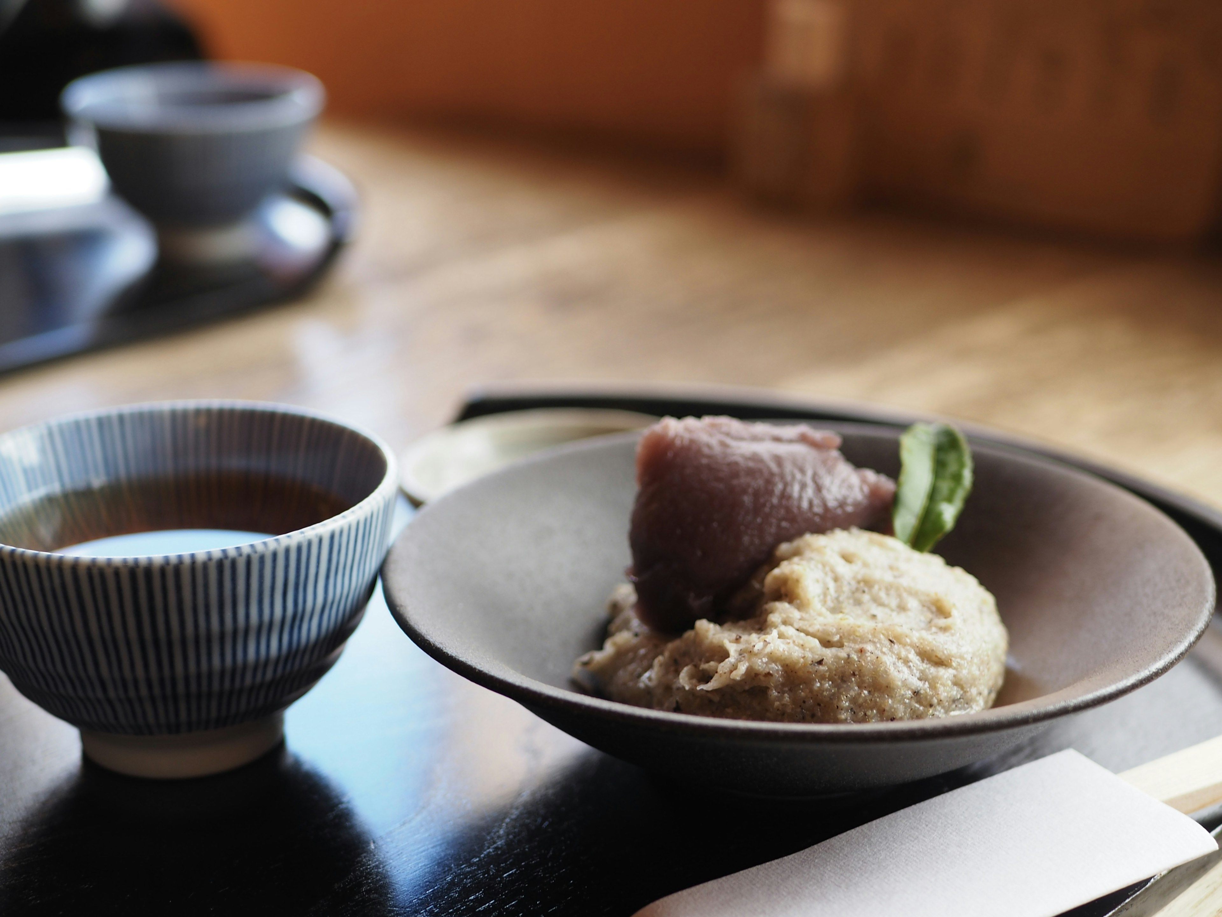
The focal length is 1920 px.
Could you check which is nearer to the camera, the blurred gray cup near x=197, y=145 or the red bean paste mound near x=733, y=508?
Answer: the red bean paste mound
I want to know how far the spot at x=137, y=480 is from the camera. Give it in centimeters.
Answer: roughly 41.6 centimeters
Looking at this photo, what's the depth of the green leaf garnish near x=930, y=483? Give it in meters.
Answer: roughly 0.422 meters
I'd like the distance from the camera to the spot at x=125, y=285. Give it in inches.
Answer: roughly 29.3 inches
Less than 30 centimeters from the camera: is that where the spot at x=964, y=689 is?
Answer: nope
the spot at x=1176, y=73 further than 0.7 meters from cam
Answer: yep
